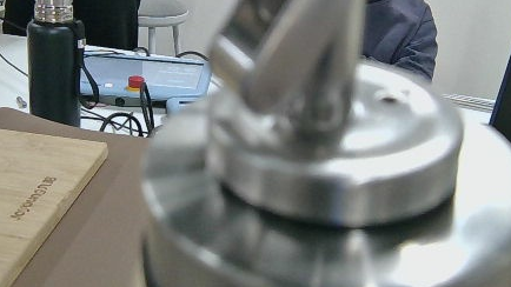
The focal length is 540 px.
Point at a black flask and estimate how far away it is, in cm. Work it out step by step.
Location: (55, 33)
Endpoints: (28, 57), (80, 57)
Size in the image = 80 - 28 = 52 px
Physical size ≈ 6.9 cm
Depth = focal length · physical size / size in the image = 540 · 6.9 / 52 = 71.7 cm
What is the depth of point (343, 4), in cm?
13.3
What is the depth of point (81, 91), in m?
0.945
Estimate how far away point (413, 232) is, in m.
0.148
